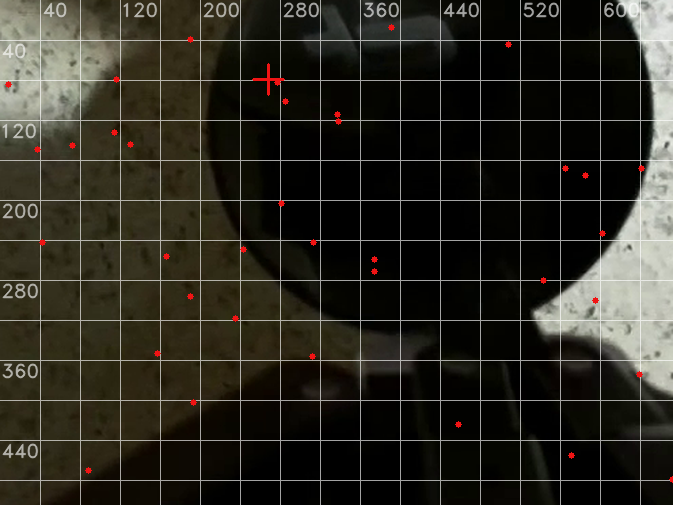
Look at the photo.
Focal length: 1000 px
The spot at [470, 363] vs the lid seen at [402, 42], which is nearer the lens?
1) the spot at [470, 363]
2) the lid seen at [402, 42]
1
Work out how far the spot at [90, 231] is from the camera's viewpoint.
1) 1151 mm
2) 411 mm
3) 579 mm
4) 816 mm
2
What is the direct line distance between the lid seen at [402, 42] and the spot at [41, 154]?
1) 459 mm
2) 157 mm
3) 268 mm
3
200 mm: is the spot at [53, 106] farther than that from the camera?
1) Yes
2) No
1
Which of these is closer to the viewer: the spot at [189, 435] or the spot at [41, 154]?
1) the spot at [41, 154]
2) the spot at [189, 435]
2
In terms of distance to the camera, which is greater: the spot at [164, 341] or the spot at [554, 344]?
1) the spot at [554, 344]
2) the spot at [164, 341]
2
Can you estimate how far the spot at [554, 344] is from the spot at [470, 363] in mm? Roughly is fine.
14 mm
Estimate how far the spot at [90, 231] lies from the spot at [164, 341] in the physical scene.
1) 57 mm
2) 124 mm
1
